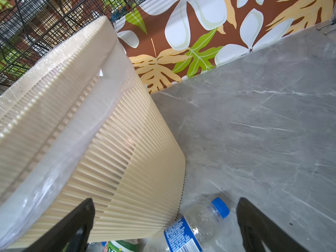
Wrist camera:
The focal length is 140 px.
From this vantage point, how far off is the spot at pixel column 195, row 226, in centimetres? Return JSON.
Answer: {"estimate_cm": 23}
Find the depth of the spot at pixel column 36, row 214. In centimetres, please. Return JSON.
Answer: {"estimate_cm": 9}
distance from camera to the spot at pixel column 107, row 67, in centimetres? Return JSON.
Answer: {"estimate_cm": 13}
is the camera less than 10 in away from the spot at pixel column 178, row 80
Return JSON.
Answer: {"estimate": false}
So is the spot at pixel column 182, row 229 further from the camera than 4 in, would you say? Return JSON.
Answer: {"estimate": true}
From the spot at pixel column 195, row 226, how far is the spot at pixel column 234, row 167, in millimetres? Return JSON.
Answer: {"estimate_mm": 135}
